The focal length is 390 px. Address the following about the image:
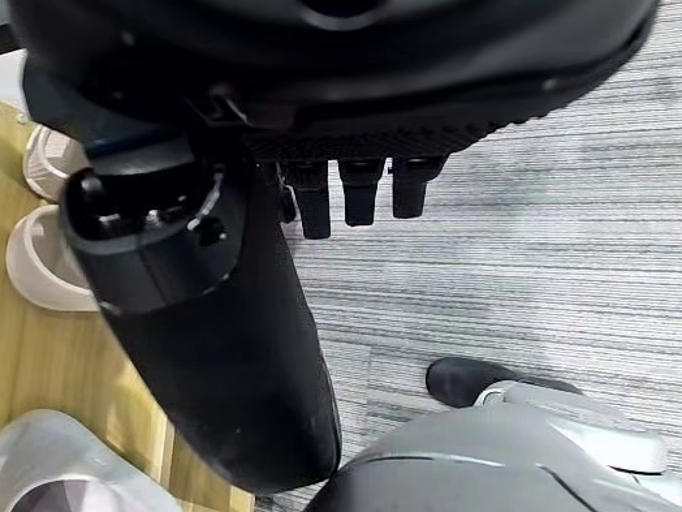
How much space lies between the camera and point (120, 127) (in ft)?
0.200

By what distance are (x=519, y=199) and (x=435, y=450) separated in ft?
1.742

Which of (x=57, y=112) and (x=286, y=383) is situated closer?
(x=57, y=112)

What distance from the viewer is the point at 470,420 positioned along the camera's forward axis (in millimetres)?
106

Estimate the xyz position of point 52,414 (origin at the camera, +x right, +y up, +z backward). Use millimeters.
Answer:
(-282, -155, -367)

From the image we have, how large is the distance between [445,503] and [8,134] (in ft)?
1.606

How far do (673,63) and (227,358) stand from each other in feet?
2.304

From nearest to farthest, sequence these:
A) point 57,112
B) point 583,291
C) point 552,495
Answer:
point 57,112 → point 552,495 → point 583,291

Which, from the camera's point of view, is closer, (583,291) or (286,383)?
(286,383)

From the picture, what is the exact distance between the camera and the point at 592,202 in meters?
0.539

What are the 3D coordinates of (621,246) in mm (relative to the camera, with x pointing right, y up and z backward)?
(357, 12, -526)

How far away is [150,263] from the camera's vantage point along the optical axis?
0.206 feet

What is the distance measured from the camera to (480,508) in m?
0.077

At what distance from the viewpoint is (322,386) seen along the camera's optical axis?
10.6 cm

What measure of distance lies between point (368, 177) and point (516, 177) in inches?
20.46

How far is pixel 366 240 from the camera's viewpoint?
1.981 ft

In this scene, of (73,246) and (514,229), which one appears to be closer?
(73,246)

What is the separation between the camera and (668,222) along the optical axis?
0.519 meters

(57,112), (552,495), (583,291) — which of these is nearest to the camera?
(57,112)

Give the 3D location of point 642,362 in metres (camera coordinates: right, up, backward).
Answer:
(0.368, -0.131, -0.505)

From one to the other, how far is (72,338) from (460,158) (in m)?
0.538

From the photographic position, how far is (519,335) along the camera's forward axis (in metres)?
0.536

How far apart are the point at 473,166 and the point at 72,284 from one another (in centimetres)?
51.5
